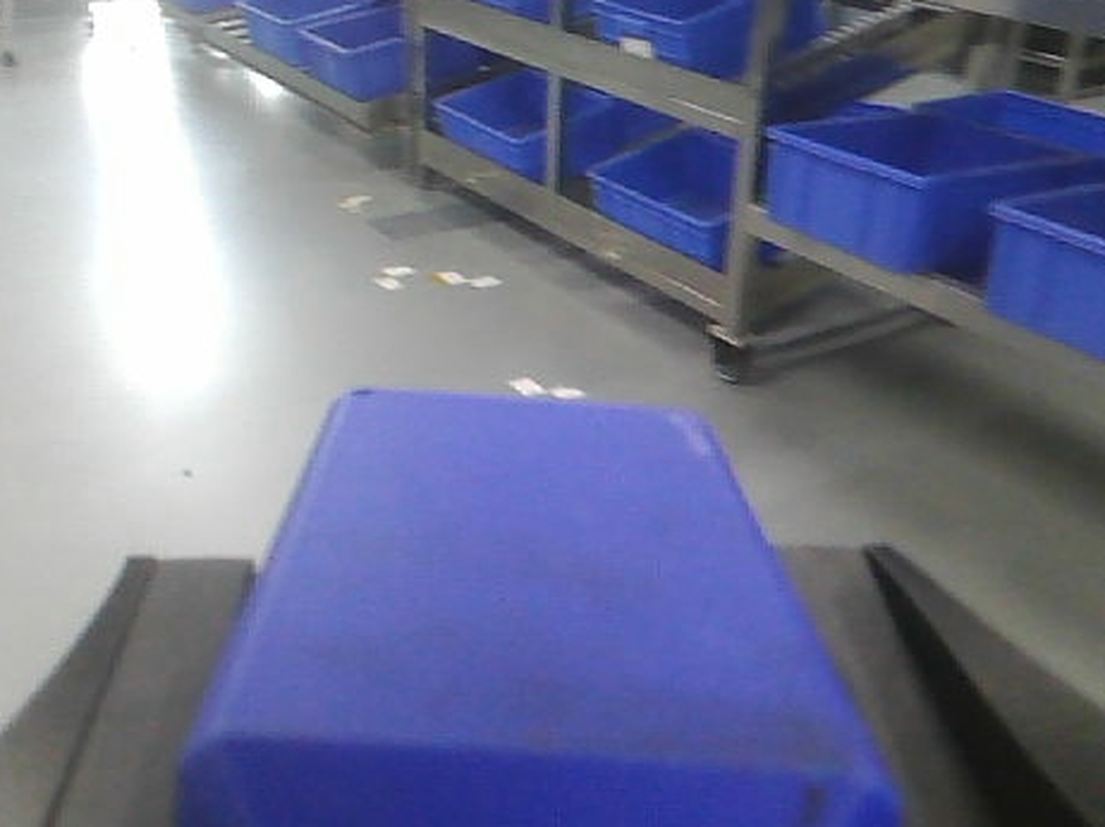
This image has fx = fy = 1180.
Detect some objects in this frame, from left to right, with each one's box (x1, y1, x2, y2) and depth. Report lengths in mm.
- blue plastic bin: [435, 69, 672, 182]; 3288 mm
- blue plastic bin: [588, 129, 737, 270]; 2784 mm

